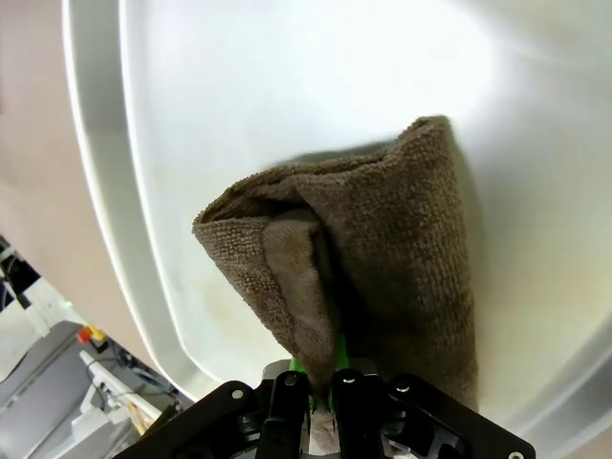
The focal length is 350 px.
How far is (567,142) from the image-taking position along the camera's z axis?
0.084 m

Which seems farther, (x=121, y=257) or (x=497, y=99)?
(x=121, y=257)

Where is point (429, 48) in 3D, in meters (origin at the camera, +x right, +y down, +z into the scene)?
(0.038, -0.057, 0.091)

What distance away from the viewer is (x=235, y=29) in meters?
0.114

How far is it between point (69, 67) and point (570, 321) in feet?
0.837

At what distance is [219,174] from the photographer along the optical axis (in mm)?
158

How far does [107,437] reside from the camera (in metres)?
0.892

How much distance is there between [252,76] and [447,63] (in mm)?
71

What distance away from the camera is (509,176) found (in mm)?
100

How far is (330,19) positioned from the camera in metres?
0.099

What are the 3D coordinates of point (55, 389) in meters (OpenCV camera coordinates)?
(-2.525, 1.549, 2.636)

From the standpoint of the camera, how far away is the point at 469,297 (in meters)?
0.110

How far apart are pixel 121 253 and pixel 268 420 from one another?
165 mm

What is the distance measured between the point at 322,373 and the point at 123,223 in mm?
153

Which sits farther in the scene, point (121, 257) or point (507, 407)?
point (121, 257)

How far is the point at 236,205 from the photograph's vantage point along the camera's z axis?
0.394 ft

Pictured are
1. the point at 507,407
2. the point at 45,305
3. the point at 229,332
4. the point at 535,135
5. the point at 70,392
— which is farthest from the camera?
the point at 70,392

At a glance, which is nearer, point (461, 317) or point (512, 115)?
point (512, 115)

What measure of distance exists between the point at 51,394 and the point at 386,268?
3.915 metres

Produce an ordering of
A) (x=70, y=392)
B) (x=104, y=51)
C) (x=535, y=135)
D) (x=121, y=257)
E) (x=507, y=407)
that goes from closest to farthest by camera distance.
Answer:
(x=535, y=135)
(x=104, y=51)
(x=507, y=407)
(x=121, y=257)
(x=70, y=392)

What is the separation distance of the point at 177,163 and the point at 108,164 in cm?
4.3

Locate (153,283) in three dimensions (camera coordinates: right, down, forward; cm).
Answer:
(-10.9, 3.4, 23.3)

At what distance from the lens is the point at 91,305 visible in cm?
40.6
